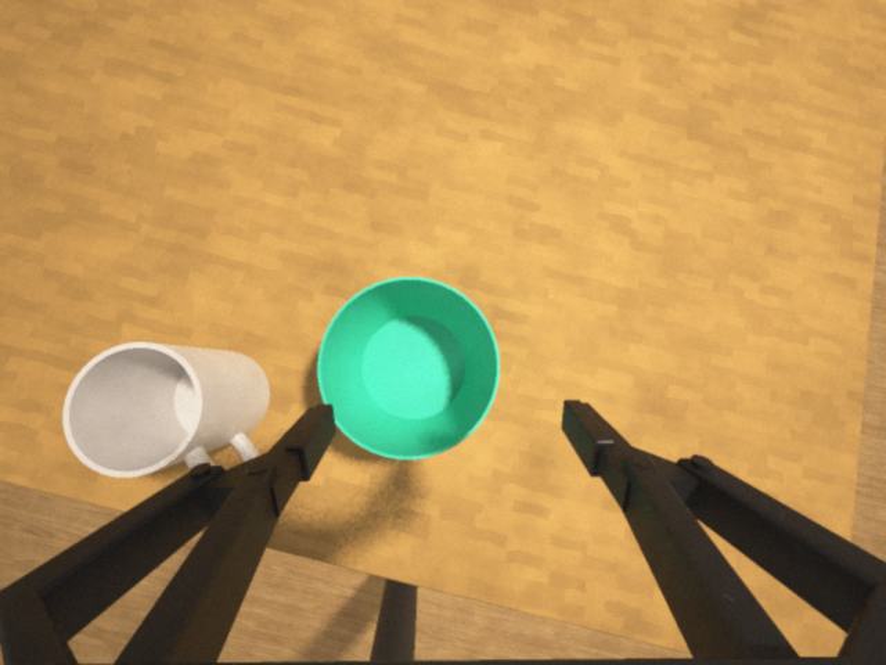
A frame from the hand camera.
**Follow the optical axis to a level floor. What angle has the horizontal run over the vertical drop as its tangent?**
7°

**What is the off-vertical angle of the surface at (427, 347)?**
90°

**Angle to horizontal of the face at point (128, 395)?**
90°

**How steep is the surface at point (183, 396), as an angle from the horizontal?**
0°

